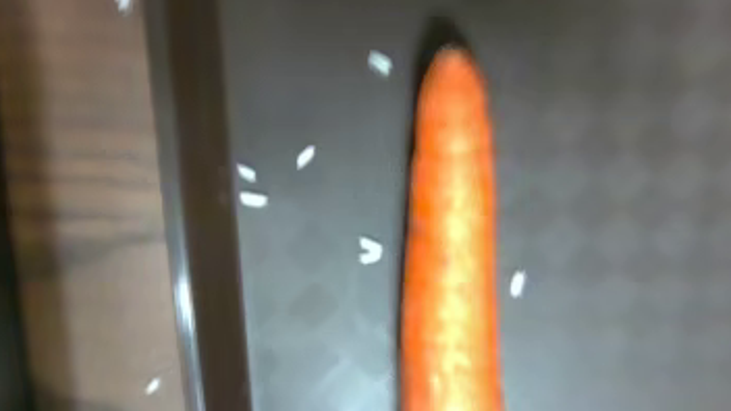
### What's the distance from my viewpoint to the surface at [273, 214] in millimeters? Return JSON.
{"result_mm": 185}

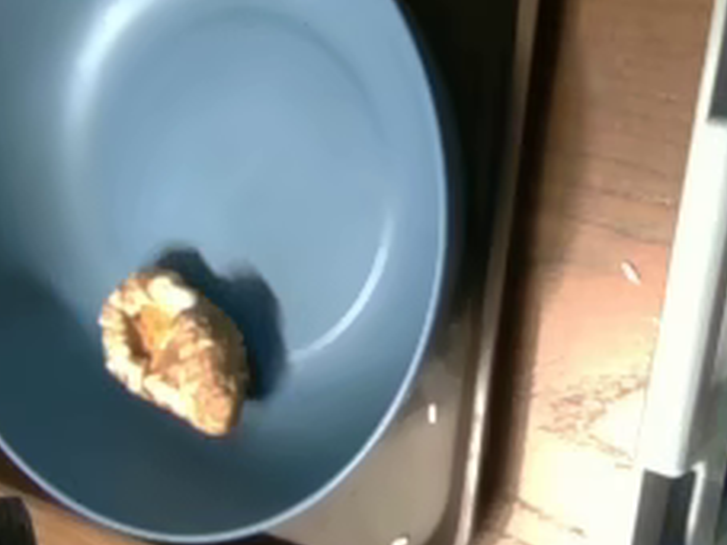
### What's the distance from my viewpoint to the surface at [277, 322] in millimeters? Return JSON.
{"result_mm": 348}

